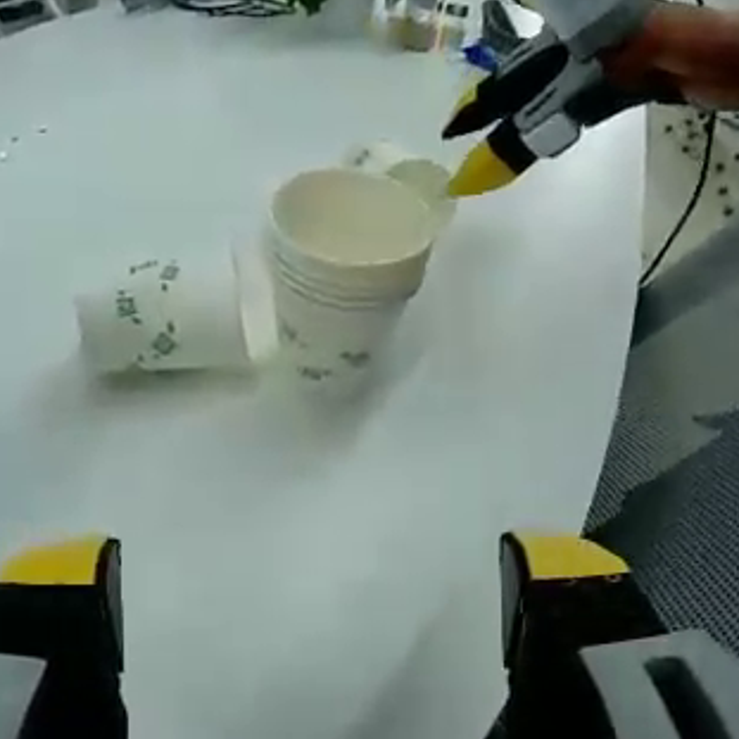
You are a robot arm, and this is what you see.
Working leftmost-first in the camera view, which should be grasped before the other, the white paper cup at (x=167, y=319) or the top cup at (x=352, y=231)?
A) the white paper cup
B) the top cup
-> A
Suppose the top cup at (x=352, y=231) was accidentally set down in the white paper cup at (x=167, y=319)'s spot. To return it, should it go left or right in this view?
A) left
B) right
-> B
